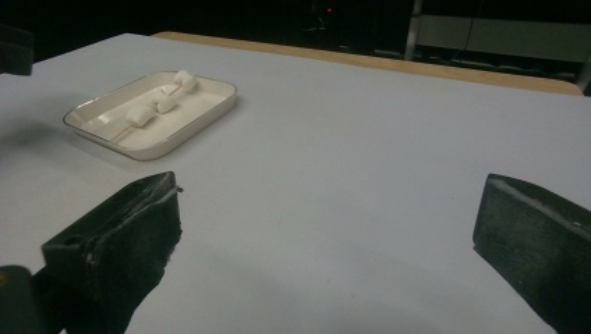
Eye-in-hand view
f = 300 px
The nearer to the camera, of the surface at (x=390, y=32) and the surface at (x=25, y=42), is the surface at (x=25, y=42).
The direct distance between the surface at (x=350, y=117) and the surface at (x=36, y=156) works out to 32.2 centimeters.
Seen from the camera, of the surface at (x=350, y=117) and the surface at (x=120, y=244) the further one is the surface at (x=350, y=117).
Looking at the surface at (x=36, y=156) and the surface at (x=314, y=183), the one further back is the surface at (x=36, y=156).
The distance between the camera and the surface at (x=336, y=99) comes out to 35.8 centimeters.
